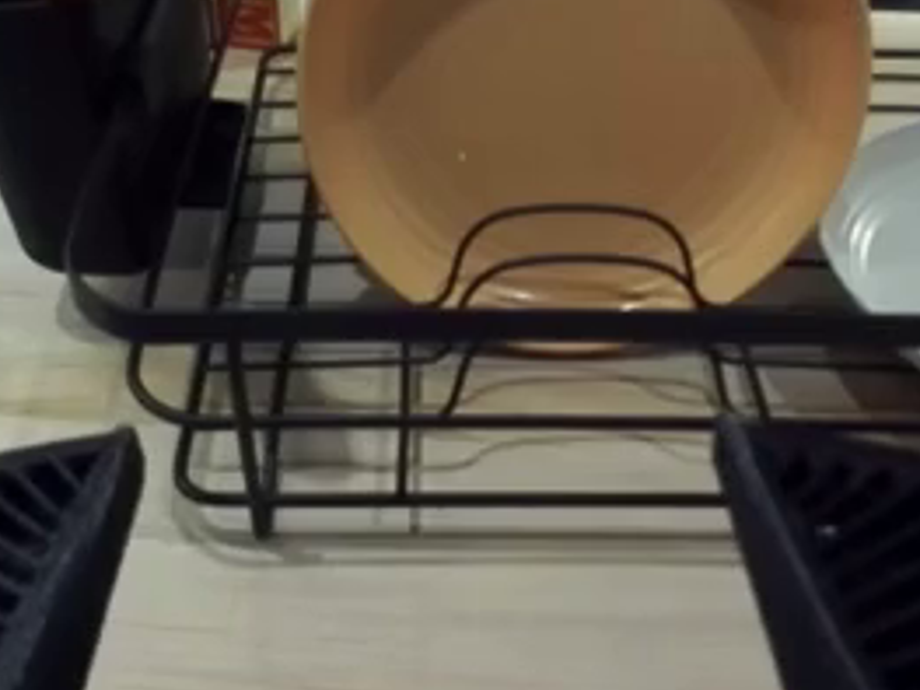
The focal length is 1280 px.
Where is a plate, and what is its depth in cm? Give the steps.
Position in the image: (585, 33)
Edge pixels: (302, 42), (865, 42)
Apparent size = 865 - 302 = 563 px
Physical size ≈ 17.3 cm
Distance from the camera = focal length · physical size / apparent size = 1280 · 17.3 / 563 = 39.3 cm
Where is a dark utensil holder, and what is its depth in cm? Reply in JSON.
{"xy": [82, 68], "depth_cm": 37.1}
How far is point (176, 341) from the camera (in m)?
0.31
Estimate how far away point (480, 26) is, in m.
0.41
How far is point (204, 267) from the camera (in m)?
0.47
